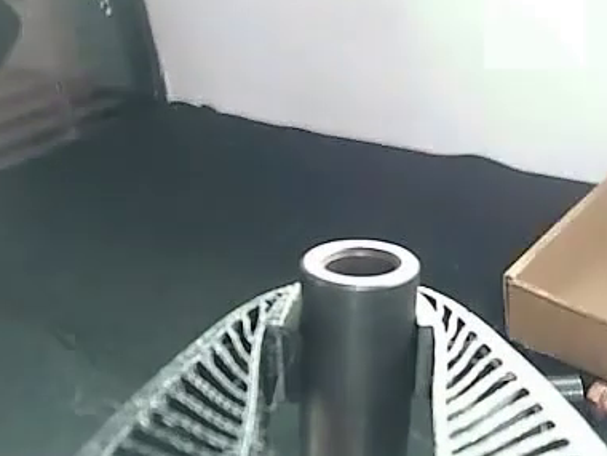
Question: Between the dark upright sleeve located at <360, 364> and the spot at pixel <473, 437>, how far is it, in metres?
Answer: ~0.03 m

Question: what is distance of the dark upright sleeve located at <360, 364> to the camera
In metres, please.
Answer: ~0.12 m

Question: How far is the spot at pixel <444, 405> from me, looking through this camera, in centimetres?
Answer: ~10 cm

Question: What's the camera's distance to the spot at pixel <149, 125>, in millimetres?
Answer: ~736 mm

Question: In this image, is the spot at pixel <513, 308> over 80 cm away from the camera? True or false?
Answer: false

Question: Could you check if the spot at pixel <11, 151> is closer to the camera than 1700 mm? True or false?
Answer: true

